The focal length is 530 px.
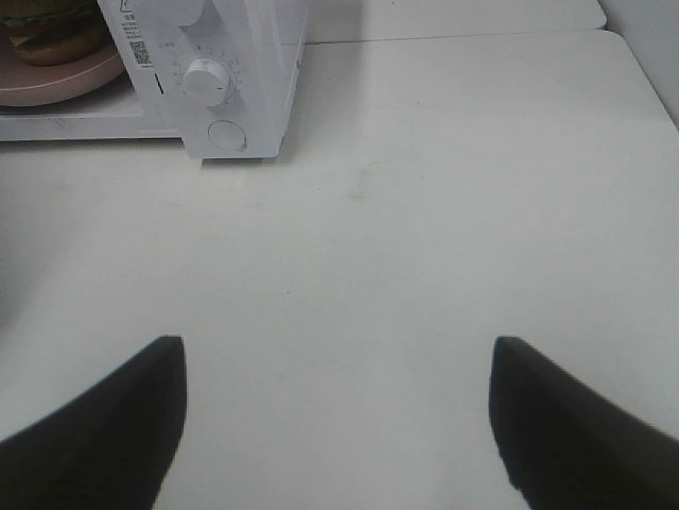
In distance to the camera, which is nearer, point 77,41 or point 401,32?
point 77,41

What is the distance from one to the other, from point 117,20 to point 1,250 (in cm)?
24.1

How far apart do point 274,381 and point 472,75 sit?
0.43 metres

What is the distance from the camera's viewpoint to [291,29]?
0.59 metres

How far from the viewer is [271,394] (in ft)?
1.26

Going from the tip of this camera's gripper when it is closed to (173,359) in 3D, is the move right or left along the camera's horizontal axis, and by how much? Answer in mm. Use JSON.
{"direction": "left", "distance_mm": 33}

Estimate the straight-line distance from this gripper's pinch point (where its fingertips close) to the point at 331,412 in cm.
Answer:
27.0

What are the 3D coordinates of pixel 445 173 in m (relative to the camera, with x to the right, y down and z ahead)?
(0.104, -0.060, 0.524)

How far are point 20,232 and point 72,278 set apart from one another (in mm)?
92

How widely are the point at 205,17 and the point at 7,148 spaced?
32.9 centimetres

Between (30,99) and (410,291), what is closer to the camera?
(410,291)

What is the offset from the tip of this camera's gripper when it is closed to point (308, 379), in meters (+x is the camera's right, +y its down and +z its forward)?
(-0.023, 0.076, 0.270)

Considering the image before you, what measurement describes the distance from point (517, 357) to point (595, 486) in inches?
1.20

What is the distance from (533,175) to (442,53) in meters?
0.24

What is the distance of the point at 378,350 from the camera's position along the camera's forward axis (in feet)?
1.32

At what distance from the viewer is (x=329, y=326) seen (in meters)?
0.42

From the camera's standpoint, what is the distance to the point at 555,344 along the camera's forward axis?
1.296 feet

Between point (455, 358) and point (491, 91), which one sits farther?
point (491, 91)

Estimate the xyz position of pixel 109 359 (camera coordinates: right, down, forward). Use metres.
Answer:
(-0.179, 0.097, 0.415)

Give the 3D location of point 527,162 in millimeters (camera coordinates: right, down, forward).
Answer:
(187, -72, 527)

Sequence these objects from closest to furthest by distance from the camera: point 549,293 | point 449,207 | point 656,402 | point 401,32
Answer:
point 656,402 → point 549,293 → point 449,207 → point 401,32

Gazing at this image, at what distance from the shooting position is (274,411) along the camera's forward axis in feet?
1.24

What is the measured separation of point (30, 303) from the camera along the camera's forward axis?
1.498ft

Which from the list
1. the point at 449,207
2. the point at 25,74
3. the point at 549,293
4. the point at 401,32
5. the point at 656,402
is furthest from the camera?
the point at 401,32

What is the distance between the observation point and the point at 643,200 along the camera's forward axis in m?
0.48

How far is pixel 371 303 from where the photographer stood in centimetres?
43.0

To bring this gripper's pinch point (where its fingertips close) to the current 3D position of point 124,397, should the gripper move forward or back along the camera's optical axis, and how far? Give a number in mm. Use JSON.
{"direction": "back", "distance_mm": 33}
